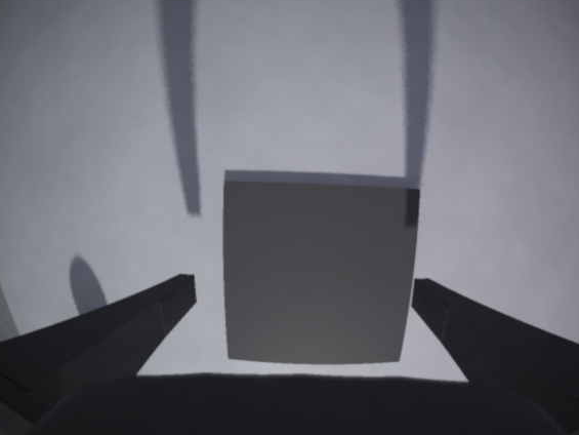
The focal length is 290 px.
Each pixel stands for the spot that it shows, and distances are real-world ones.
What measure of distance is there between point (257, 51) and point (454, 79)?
0.358 ft

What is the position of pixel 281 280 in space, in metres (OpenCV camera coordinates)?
(-0.004, 0.031, 0.142)

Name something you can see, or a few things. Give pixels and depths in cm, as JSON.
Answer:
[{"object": "tile", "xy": [318, 271], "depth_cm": 14.1}]

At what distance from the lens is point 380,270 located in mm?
139

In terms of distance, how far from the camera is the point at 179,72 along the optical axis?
0.14 metres

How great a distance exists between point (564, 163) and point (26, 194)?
37.7cm

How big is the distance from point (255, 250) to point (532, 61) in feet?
0.71

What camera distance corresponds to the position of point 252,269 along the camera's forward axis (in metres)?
0.14

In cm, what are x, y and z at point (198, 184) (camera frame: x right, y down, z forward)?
(-4.7, -1.7, 14.2)

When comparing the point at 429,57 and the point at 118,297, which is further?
the point at 118,297

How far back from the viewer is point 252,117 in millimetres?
138

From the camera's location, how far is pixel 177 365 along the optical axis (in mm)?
154

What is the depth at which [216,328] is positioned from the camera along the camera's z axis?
0.15 m

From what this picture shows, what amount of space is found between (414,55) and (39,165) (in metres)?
0.25

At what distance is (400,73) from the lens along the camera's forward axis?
0.433ft

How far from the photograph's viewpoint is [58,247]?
15.1 centimetres
